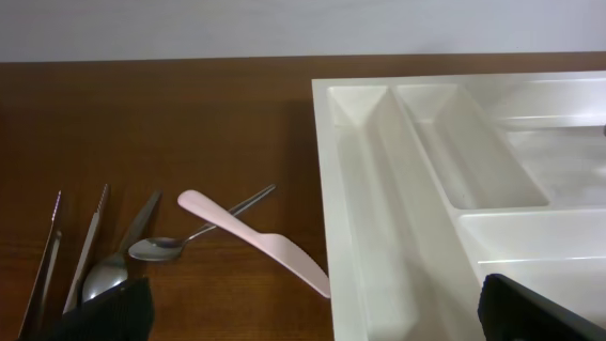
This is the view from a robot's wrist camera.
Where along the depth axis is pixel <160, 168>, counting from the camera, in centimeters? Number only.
38.1
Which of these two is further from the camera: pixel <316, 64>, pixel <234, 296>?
pixel <316, 64>
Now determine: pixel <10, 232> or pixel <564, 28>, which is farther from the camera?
pixel <564, 28>
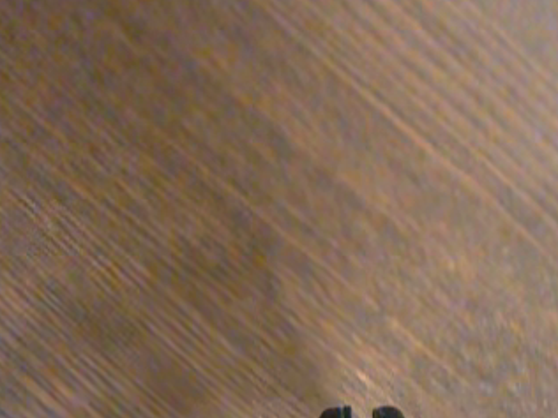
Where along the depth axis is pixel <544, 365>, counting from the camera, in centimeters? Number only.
14.1
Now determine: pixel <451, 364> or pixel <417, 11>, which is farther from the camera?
pixel <417, 11>
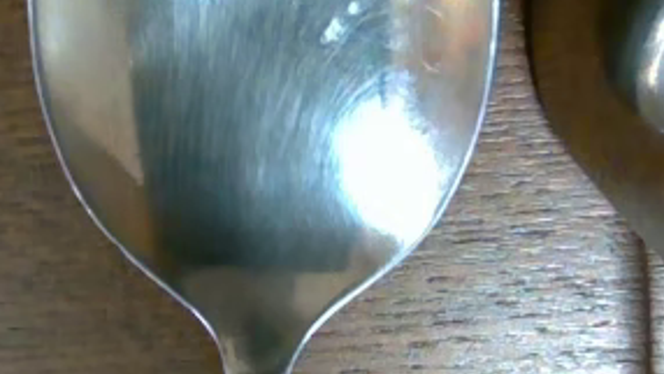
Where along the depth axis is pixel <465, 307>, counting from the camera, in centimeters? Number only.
9.0
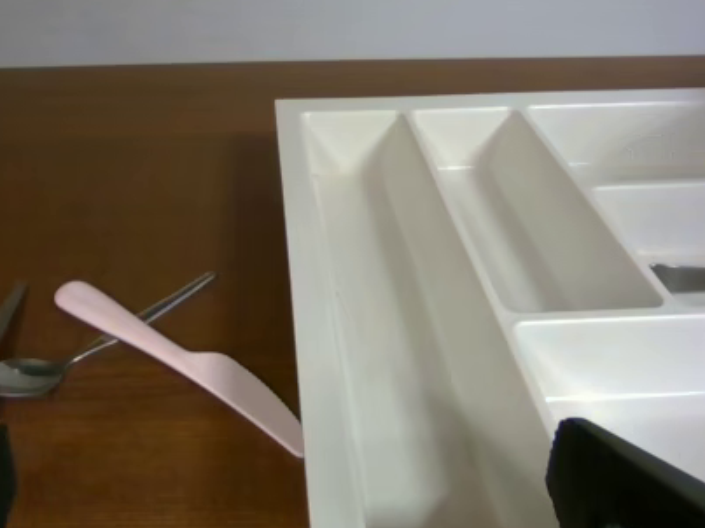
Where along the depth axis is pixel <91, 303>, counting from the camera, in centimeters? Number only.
31.2
